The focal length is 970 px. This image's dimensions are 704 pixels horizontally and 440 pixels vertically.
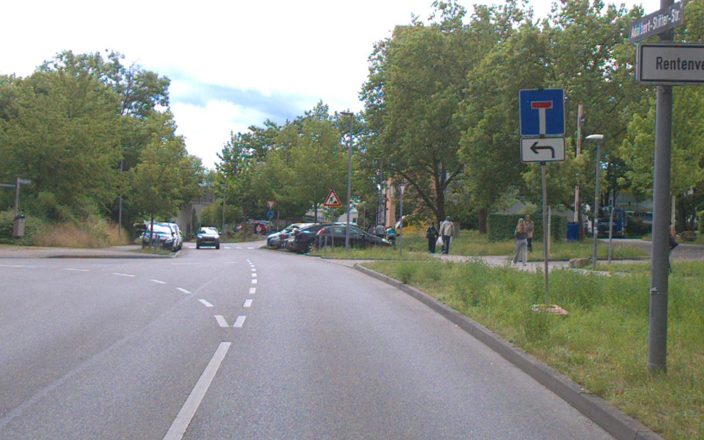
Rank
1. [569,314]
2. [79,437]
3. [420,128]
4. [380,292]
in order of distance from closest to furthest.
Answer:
[79,437] < [569,314] < [380,292] < [420,128]

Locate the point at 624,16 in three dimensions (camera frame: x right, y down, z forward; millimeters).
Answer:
(14677, -10460, 52669)

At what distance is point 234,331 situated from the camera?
483 inches

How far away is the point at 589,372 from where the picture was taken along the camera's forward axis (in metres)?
8.89

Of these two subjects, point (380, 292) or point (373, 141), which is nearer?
point (380, 292)

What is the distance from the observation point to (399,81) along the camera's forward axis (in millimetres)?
71126

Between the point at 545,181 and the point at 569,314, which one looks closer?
the point at 569,314

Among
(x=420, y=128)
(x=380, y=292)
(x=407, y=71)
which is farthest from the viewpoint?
(x=407, y=71)

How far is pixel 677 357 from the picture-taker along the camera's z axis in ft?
31.1

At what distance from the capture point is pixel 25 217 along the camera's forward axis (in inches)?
1579

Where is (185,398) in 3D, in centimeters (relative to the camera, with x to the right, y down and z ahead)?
(-134, 138, 788)

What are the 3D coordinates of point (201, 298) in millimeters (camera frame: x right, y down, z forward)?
(-2646, 1315, 17038)

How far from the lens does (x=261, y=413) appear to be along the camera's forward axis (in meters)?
7.31

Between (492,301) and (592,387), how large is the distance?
617cm

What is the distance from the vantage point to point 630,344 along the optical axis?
9820mm

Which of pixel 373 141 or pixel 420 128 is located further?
pixel 373 141

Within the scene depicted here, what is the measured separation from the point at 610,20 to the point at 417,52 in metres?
18.6

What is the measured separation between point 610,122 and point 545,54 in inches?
214

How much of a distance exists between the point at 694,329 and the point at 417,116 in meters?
59.2

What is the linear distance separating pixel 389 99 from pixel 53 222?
103 ft

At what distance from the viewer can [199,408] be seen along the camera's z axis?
7499 millimetres

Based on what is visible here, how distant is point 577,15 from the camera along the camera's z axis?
55.1 metres

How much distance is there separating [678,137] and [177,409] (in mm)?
26750
